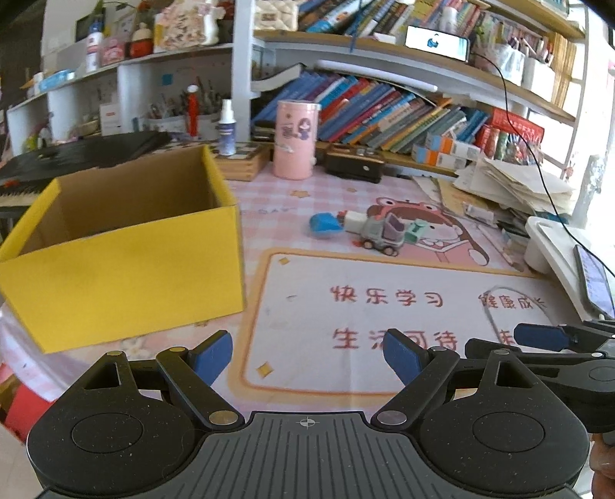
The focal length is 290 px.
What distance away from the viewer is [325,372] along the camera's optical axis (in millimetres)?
235

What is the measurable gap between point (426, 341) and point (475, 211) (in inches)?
15.89

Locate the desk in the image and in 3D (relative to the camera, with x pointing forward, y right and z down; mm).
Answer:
[269,196], at (500, -71, -122)

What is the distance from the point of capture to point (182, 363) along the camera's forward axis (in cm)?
8.3

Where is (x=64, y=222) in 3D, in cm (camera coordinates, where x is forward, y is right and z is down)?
(29.6, -35.0, -6.1)

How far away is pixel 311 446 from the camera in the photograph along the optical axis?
2.01 inches

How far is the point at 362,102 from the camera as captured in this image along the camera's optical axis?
638 millimetres

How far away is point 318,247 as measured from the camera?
384 mm

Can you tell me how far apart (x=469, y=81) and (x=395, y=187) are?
0.419 metres

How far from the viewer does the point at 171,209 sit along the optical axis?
38.2cm

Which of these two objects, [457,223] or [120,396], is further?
[457,223]

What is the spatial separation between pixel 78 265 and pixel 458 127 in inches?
33.00

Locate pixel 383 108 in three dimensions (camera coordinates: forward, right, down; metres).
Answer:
(0.639, 0.190, -0.399)

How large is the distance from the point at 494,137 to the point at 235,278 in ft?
2.613

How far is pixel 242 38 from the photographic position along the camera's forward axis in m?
0.484

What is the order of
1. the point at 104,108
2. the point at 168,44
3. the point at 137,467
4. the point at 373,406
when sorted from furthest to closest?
the point at 104,108
the point at 168,44
the point at 373,406
the point at 137,467

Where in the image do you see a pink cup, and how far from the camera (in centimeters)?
[295, 138], 51.8 centimeters

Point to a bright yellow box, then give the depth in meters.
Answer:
(127, 269), 0.194 meters

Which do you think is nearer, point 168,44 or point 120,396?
point 120,396

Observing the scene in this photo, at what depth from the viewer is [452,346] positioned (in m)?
0.264
